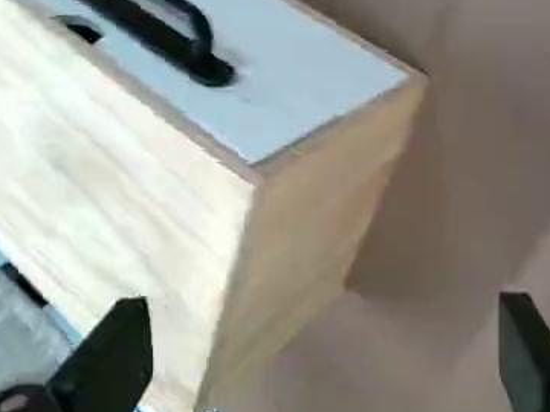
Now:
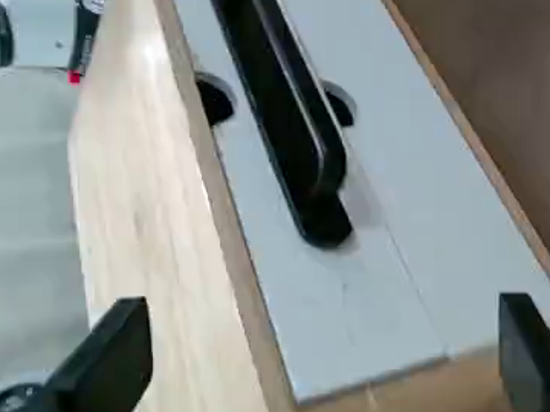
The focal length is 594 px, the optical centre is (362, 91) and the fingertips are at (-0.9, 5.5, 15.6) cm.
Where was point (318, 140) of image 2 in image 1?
[182, 21]
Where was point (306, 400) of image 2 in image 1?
[256, 163]
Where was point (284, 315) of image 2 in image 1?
[217, 127]
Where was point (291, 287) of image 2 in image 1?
[212, 112]
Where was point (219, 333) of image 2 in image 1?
[173, 163]
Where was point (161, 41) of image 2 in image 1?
[7, 5]
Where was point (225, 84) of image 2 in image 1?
[81, 18]
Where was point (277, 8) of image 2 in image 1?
out of view
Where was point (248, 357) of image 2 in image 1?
[205, 156]
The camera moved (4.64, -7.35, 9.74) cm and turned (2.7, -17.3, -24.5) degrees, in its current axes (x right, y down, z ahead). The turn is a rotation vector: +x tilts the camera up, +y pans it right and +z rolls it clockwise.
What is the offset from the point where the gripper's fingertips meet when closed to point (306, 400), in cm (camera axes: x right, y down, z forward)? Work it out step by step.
In image 1: (256, 163)
Lens distortion: small
With the camera's turn undone = (256, 163) rotated by (-2.7, 17.3, 24.5) degrees = (405, 177)
Disparity in y = 177 - 400 = -223 px
Pixels from centre = 177 - 91 = 86 px
Depth = (focal length * move down - pixels from centre * move ahead) / disparity = (594 * (-7.35) - 86 * 9.74) / (-223) = (-4365.9 - 837.64) / (-223) = -5203.54 / (-223) = 23.3 cm
Right of the camera = (x - centre x) * depth / focal length = (306 - 362) * 23.3 / 594 = -2.2 cm
Down from the camera = (y - centre y) * depth / focal length = (400 - 91) * 23.3 / 594 = 12.1 cm
Offset = (right, down, depth) - fingertips = (-2.2, 12.1, 23.3) - (-0.9, 5.5, 15.6) = (-1.3, 6.6, 7.7) cm
Between the fingers? no
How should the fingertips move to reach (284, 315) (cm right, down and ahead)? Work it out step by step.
In image 1: (217, 127)
Lens distortion: small
With the camera's turn undone = (217, 127) rotated by (-2.7, 17.3, 24.5) degrees = (386, 129)
Disparity in y = 129 - 315 = -186 px
Pixels from centre = 129 - 91 = 38 px
Depth = (focal length * move down - pixels from centre * move ahead) / disparity = (594 * (-7.35) - 38 * 9.74) / (-186) = (-4365.9 - 370.12) / (-186) = -4736.02 / (-186) = 25.5 cm
Right of the camera = (x - centre x) * depth / focal length = (284 - 362) * 25.5 / 594 = -3.3 cm
Down from the camera = (y - centre y) * depth / focal length = (315 - 91) * 25.5 / 594 = 9.6 cm
Offset = (right, down, depth) - fingertips = (-3.3, 9.6, 25.5) - (-0.9, 5.5, 15.6) = (-2.4, 4.1, 9.9) cm
Between the fingers? no
